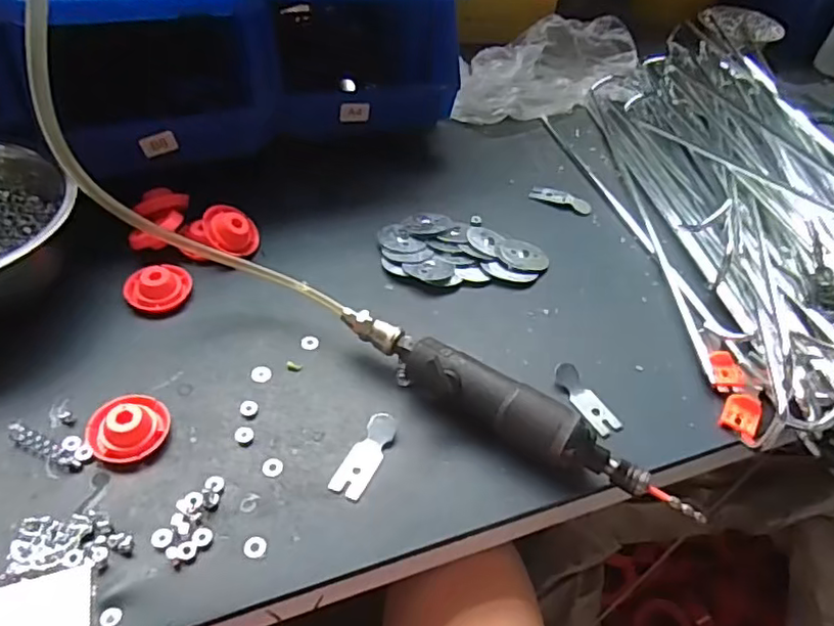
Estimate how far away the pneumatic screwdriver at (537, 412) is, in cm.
43.9
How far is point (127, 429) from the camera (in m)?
0.41
